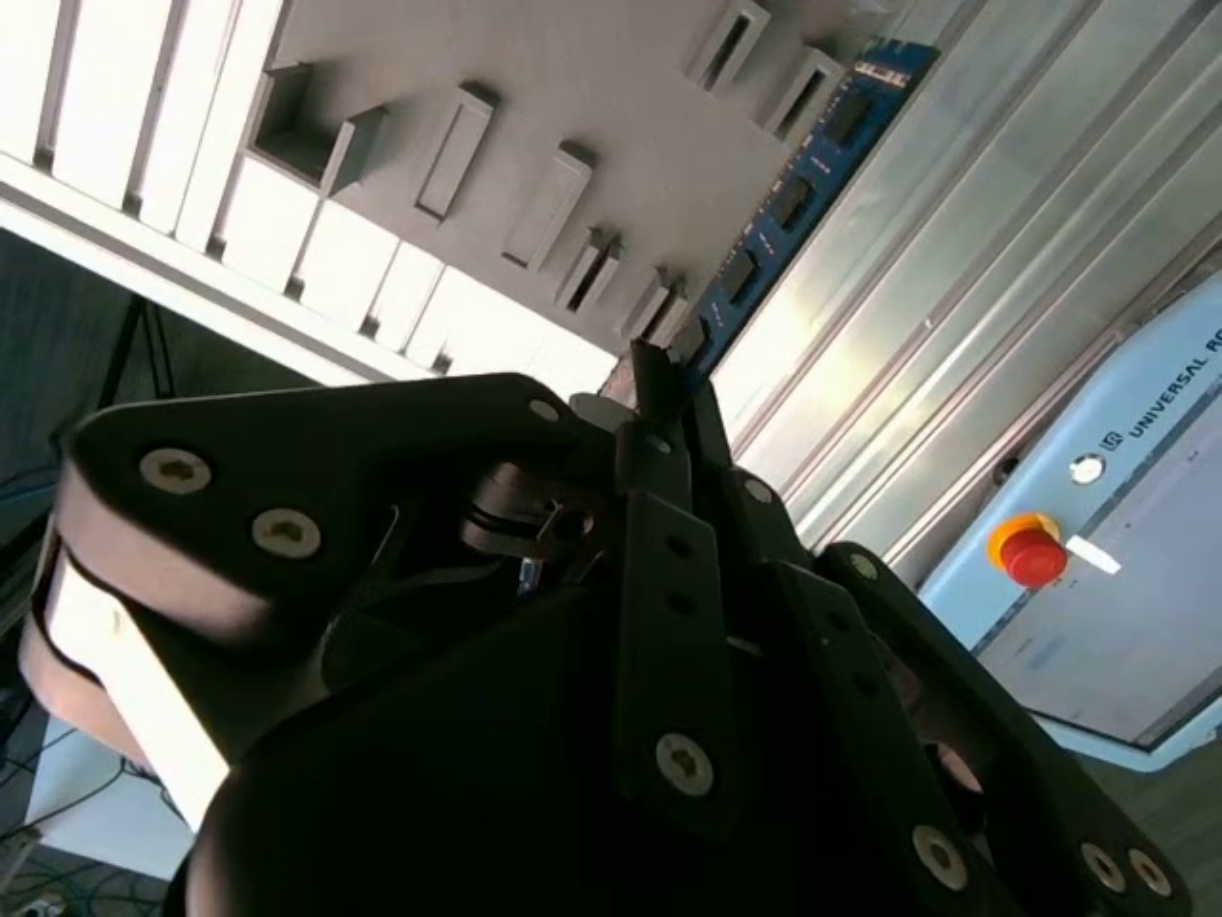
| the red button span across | 1.2 inches |
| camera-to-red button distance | 14.6 inches |
